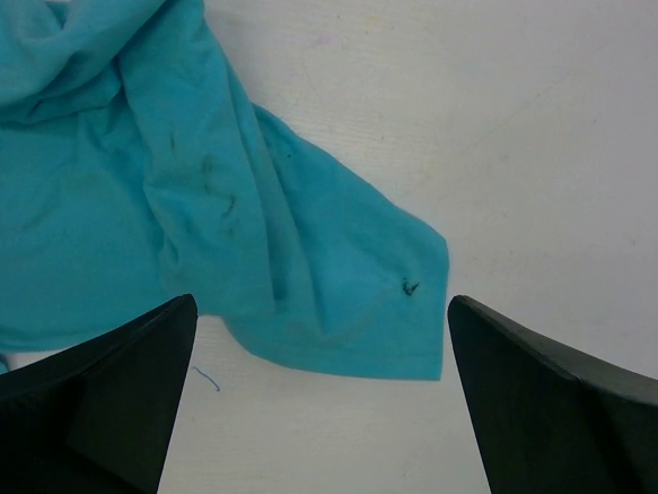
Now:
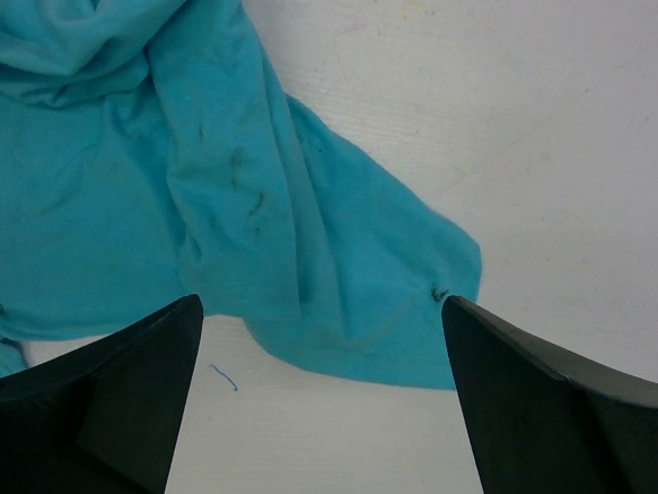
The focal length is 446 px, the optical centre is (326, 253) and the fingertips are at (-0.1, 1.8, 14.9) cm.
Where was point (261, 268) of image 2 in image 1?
[236, 267]
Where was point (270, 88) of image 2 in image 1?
[236, 98]
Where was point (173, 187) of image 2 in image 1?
[149, 195]
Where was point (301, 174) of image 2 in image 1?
[271, 177]
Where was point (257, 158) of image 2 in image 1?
[227, 163]
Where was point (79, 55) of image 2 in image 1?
[46, 71]
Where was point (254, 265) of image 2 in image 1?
[229, 265]
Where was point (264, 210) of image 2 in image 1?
[236, 212]
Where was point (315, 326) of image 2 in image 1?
[292, 322]
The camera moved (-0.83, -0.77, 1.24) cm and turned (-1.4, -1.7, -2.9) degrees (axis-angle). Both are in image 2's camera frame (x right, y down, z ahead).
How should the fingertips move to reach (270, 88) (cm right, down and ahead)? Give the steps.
Match in image 1: (236, 98)
Lens distortion: small
Without the rotation = (236, 98) rotated by (1.4, 1.7, 2.9) degrees = (257, 82)
Shift in x = 257 - 270 = -13 px
Pixels from centre = 257 - 326 = -69 px
Depth = (focal length × move right - pixels from centre × move ahead) / shift = (446 × (-0.83) - (-69) × 1.24) / (-13) = (-370.18 - (-85.56)) / (-13) = -284.62 / (-13) = 21.9 cm
Right of the camera = (x - centre x) × depth / focal length = (270 - 326) × 21.9 / 446 = -2.7 cm
Down from the camera = (y - centre y) × depth / focal length = (88 - 253) × 21.9 / 446 = -8.1 cm
From the fingertips = (right, down, depth) - fingertips = (-2.7, -8.1, 21.9) - (-0.1, 1.8, 14.9) = (-2.6, -9.9, 7.0) cm
Would closing now pinch that exact spot? no
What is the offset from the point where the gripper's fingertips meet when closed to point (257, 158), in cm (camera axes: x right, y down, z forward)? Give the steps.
Match in image 1: (227, 163)
Lens distortion: small
Without the rotation = (227, 163) rotated by (1.4, 1.7, 2.9) degrees = (245, 148)
Shift in x = 245 - 257 = -12 px
Pixels from centre = 245 - 326 = -81 px
Depth = (focal length × move right - pixels from centre × move ahead) / shift = (446 × (-0.83) - (-81) × 1.24) / (-12) = (-370.18 - (-100.44)) / (-12) = -269.74 / (-12) = 22.5 cm
Right of the camera = (x - centre x) × depth / focal length = (257 - 326) × 22.5 / 446 = -3.5 cm
Down from the camera = (y - centre y) × depth / focal length = (158 - 253) × 22.5 / 446 = -4.8 cm
From the fingertips = (right, down, depth) - fingertips = (-3.5, -4.8, 22.5) - (-0.1, 1.8, 14.9) = (-3.4, -6.6, 7.6) cm
Would closing now pinch that exact spot? no
